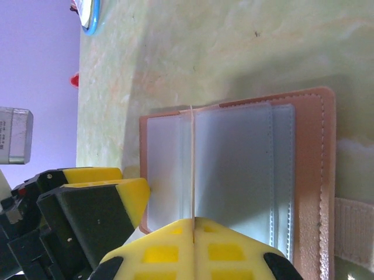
range to the card holder at <306, 175> (inches): 3.6
Distance (the point at <345, 194>, the card holder at <306, 175>) (inches): 0.6
Euclidean the point at <253, 184>–the point at <166, 205> (inches): 3.6
more remote of the point at <229, 189> and the point at <345, 194>: point at <229, 189>
the point at <117, 90> camera range (inches): 11.4
the point at <179, 217> range from camera (inches): 6.6
